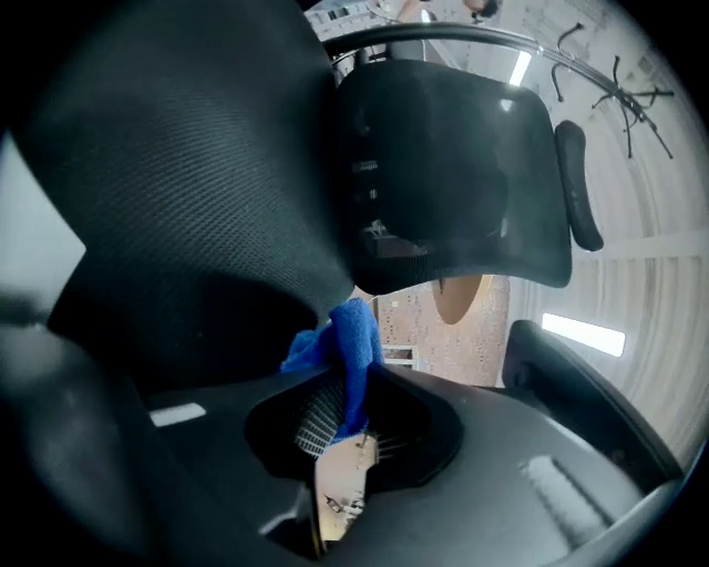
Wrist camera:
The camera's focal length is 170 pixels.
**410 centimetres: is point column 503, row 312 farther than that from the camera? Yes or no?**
no

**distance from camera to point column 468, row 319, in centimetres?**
About 230.2 centimetres.

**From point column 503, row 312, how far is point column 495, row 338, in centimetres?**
Best guess: 43.4 centimetres.

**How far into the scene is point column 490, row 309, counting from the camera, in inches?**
Roughly 86.4 inches.

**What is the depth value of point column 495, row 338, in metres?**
It's 2.168 metres away.

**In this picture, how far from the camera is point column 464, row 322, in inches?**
Somewhere near 91.2 inches.

